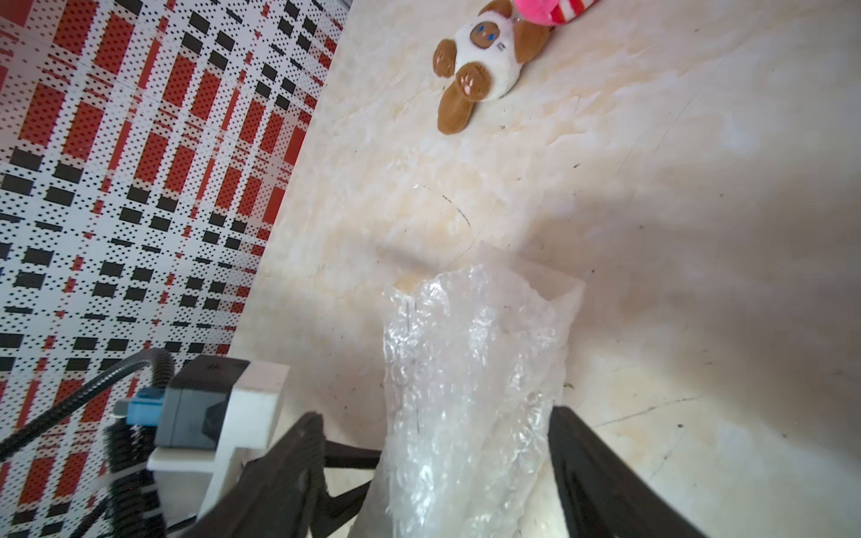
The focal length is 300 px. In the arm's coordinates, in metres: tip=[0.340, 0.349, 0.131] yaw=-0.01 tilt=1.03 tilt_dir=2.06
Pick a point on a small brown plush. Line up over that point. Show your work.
Small brown plush: at (479, 69)
Going straight down, the gripper lands at: (555, 419)
Offset right in the picture ≈ -0.008 m
Offset up in the picture ≈ 0.235 m
Picture right, in the arm's axes = (cos(yaw), sin(yaw)) = (cos(-0.01), sin(-0.01)) = (1.000, -0.010)
Picture up, in the arm's axes = (-sin(yaw), cos(yaw)) = (0.010, 1.000)
Move = offset right * picture right + offset up * picture up = -0.008 * (1.000, -0.010) + 0.235 * (0.010, 1.000) = (-0.006, 0.235) m
Target = tip + move = (0.340, 0.349) + (-0.006, 0.235) = (0.334, 0.584) m
Length of the move = sqrt((-0.006)^2 + 0.235^2) = 0.235 m
Lined up already (within 0.02 m)? 0.235 >= 0.02, so no
